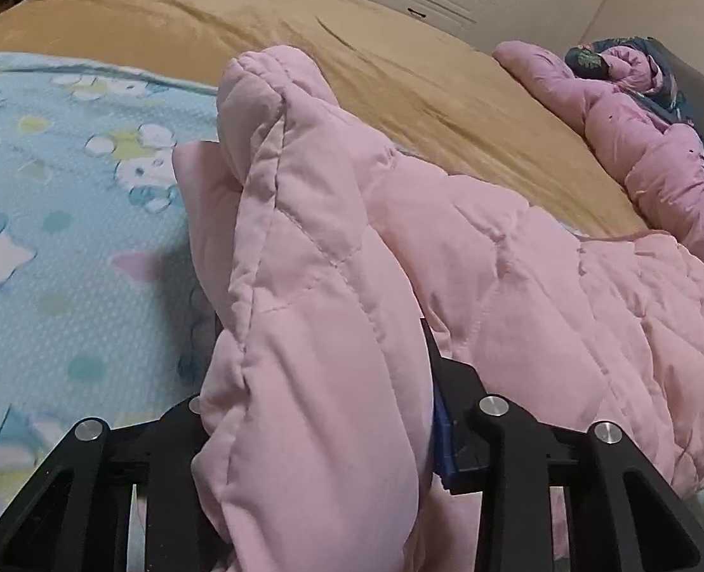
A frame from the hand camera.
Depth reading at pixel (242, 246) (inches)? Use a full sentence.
From the lens, pixel (242, 246) is about 3.3 in away.
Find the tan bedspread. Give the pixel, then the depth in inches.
(285, 17), 27.1 in
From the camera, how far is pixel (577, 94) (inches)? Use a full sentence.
In this image, the depth of pixel (577, 94) is roughly 42.6 in.
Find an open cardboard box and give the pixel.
I can't find the open cardboard box in this picture.
